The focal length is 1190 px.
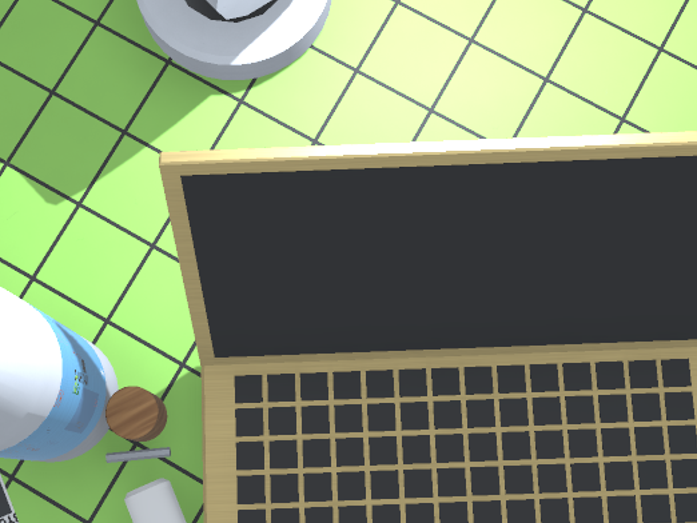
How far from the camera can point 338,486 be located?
67.6cm

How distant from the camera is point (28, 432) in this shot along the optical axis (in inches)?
21.19

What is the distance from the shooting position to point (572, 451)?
0.68 meters

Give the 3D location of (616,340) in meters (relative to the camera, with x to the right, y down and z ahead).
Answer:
(0.153, 0.045, 0.685)

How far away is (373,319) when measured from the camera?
654 mm

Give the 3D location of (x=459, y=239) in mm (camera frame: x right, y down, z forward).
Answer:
(56, -11, 595)

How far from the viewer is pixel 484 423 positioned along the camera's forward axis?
68.4 centimetres

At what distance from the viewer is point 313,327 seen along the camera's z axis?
658 millimetres

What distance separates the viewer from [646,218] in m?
0.59

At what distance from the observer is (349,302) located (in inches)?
25.14

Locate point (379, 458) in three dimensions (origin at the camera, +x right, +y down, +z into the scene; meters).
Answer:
(0.018, 0.112, 0.679)

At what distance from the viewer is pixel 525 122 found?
73.2 cm
